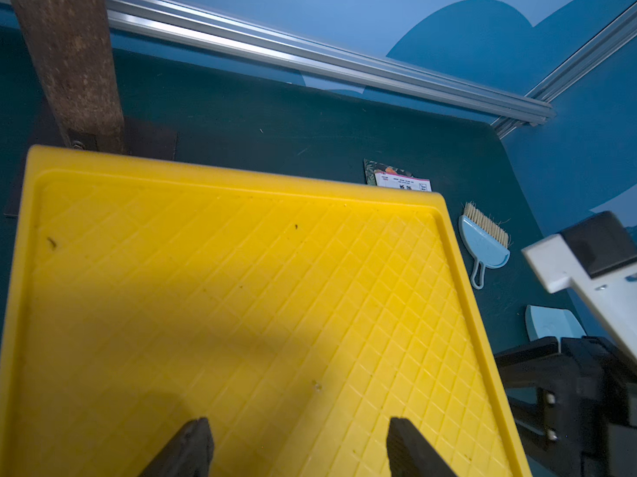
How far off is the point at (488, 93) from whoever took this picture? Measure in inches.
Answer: 25.6 inches
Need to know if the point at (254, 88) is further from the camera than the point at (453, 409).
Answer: yes
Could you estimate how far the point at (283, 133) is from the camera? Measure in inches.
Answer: 17.0 inches
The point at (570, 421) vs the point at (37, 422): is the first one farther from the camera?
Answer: yes
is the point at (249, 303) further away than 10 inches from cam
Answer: no
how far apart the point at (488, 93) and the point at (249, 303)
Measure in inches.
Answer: 28.5 inches
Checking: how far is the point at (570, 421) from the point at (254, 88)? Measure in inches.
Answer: 18.8 inches
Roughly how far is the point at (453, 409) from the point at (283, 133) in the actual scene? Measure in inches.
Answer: 15.1 inches
